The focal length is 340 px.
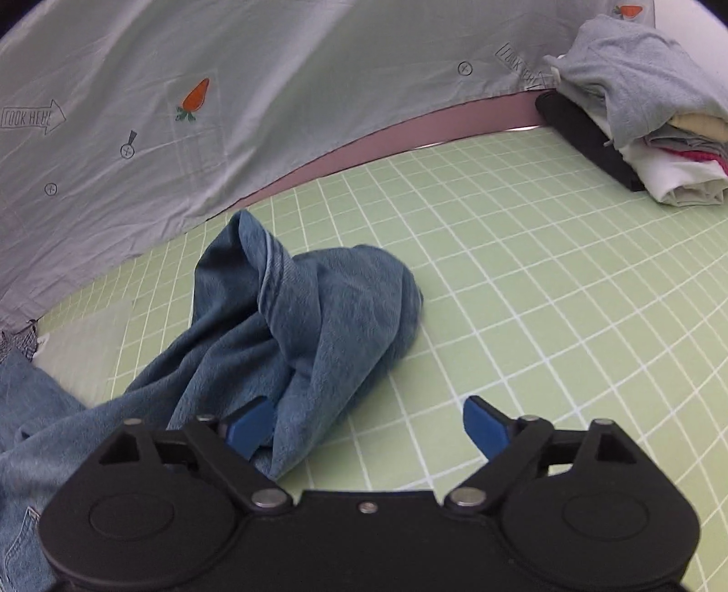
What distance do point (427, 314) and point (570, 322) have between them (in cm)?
12.5

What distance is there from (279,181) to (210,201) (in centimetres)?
11.6

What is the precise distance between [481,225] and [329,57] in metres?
0.329

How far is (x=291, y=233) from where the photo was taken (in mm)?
416

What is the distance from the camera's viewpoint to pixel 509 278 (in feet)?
0.970

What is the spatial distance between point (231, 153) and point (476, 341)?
1.454 ft

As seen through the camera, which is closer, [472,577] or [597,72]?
[472,577]

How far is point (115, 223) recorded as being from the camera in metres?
0.465

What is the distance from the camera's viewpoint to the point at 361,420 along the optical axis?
239 millimetres

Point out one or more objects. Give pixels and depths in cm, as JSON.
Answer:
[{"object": "mat", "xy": [546, 319], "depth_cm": 25.8}, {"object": "grey printed sheet", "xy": [228, 91], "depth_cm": 37.9}]

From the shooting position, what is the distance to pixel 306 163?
496 mm

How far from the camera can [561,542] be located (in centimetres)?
4.0

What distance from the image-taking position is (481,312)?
27.8 cm

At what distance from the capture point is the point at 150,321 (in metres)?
0.371

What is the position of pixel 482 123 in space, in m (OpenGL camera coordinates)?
(0.200, 0.345, -0.510)

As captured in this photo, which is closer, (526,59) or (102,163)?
(102,163)

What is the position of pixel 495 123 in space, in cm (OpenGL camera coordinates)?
(22.7, 35.1, -51.3)

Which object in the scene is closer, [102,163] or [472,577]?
[472,577]
